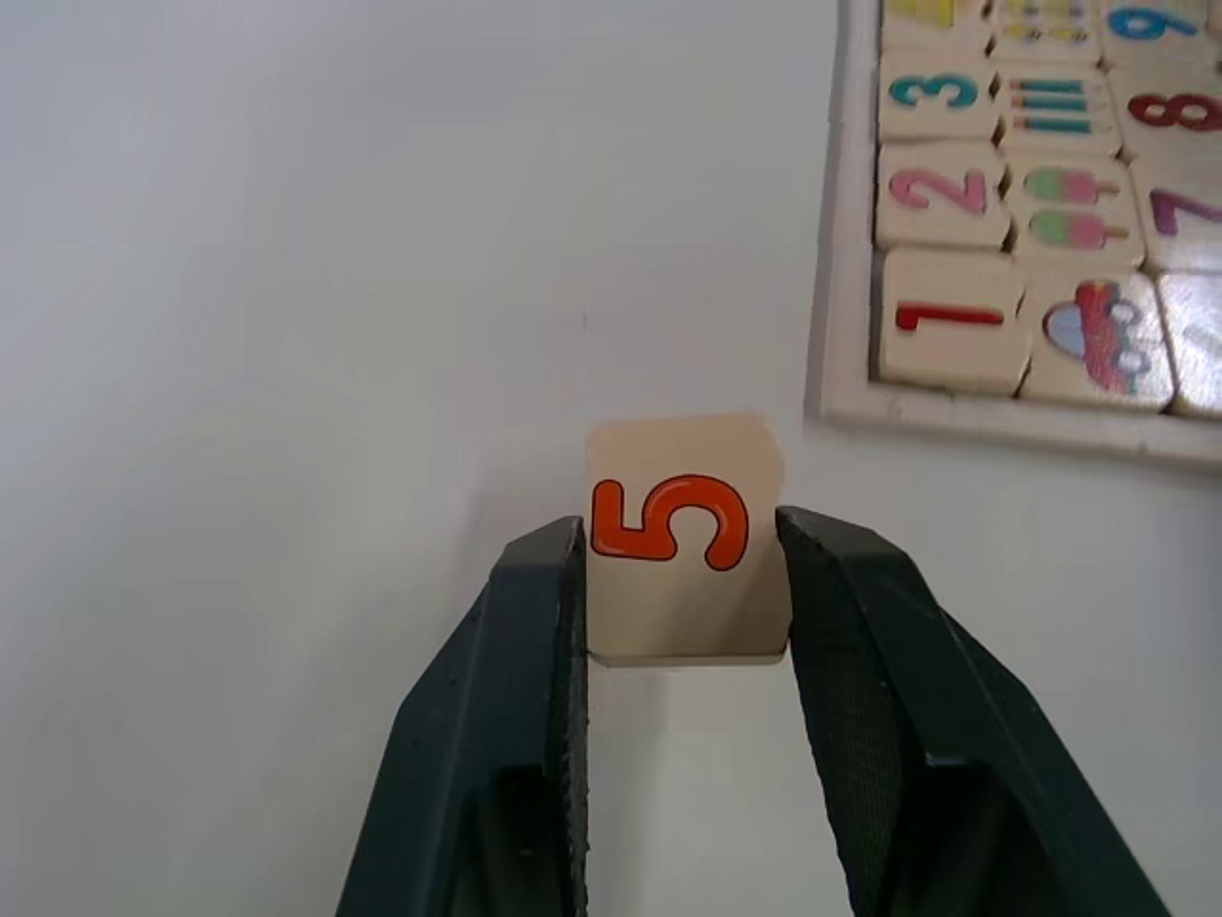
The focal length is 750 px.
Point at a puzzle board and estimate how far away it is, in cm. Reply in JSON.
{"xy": [1020, 266], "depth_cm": 15.9}
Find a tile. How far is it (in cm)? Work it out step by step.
Location: (951, 335)
Opposite edges: (880, 317), (1016, 325)
Apparent size = √((1016 - 880)² + (325 - 317)²) = 136 px
True size ≈ 2.7 cm
Distance from the camera = focal length · true size / apparent size = 750 · 2.7 / 136 = 14.9 cm
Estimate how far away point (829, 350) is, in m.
0.15
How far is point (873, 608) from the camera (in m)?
0.07
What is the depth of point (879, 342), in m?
0.15
